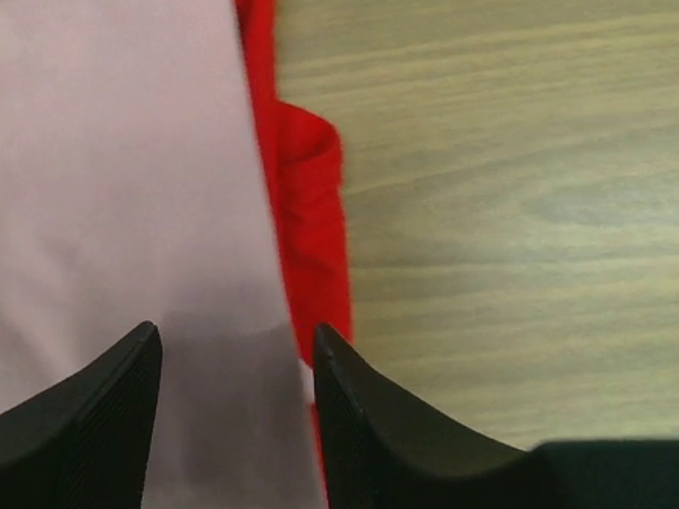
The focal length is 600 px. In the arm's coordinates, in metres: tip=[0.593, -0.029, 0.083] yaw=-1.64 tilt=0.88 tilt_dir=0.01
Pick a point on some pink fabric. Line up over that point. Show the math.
Pink fabric: pixel (14, 166)
Spot straight below the gripper: (236, 333)
Gap right in the image ≈ -0.064 m
Gap up in the image ≈ 0.046 m
Image right, in the arm's axes = (cos(yaw), sin(yaw)) = (cos(-1.64), sin(-1.64)) = (-0.069, -0.998)
Image up, in the arm's axes = (-sin(yaw), cos(yaw)) = (0.998, -0.069)
Move = gap right × image right + gap up × image up = -0.064 × (-0.069, -0.998) + 0.046 × (0.998, -0.069) = (0.050, 0.061) m
Target = tip + move = (0.593, -0.029) + (0.050, 0.061) = (0.643, 0.032) m
Distance to move = √(0.050² + 0.061²) = 0.079 m
Lined up to begin with (within 0.02 m)? 0.079 ≥ 0.02, so no
